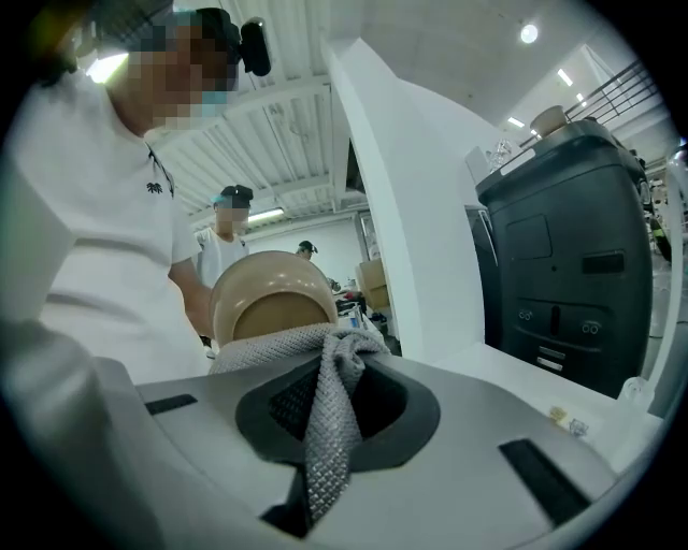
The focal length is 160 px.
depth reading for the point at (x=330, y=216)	3.5 metres
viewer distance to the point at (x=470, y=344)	0.4 metres
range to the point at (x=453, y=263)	0.4 metres
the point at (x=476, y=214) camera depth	0.8 metres
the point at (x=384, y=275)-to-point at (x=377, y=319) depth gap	0.5 metres
